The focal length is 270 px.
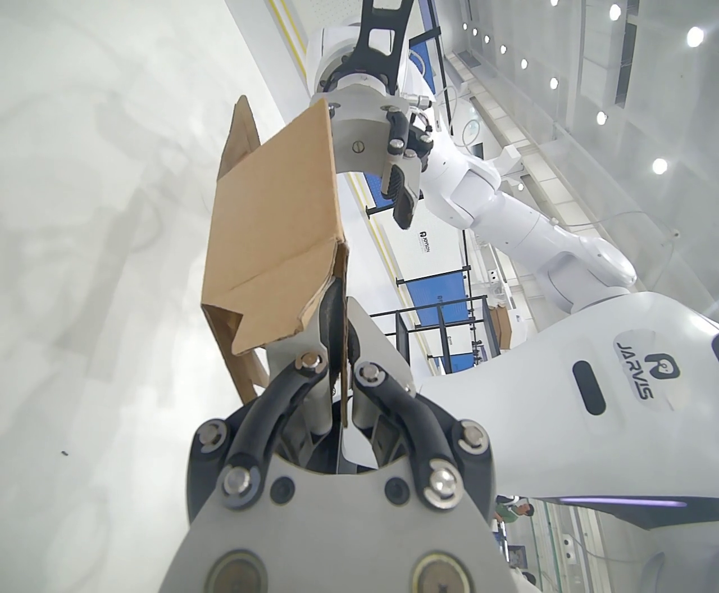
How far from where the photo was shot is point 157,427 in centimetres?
21.9

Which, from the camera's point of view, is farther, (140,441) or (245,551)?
(140,441)

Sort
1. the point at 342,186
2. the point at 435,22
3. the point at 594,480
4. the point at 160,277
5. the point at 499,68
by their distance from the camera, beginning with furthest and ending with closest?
the point at 499,68 > the point at 342,186 > the point at 435,22 > the point at 594,480 > the point at 160,277

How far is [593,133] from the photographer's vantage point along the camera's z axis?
143.99 inches

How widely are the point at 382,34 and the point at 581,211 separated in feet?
18.66

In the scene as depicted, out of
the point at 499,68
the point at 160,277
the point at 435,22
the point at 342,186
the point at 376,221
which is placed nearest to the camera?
the point at 160,277

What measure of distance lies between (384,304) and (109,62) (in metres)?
3.28

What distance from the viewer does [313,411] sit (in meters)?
0.09

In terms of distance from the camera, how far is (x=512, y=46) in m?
4.42

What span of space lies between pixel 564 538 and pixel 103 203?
19.977 feet

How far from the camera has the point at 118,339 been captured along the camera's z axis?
0.671 feet

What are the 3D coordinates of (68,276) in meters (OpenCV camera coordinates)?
(-0.196, -0.017, 0.179)

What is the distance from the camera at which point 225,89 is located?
0.38m

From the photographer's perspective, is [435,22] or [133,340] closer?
[133,340]

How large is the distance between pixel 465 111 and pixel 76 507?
637.4 cm

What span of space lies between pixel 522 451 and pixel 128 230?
533 millimetres

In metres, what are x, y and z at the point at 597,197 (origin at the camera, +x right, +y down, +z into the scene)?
(3.936, -1.608, 3.919)

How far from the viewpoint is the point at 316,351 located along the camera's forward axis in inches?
3.60

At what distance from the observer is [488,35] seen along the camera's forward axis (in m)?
4.75

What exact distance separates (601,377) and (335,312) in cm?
38.6

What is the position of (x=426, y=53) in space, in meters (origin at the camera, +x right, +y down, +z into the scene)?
(0.700, -2.094, 2.151)

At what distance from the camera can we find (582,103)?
362.4cm

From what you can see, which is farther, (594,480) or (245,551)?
(594,480)
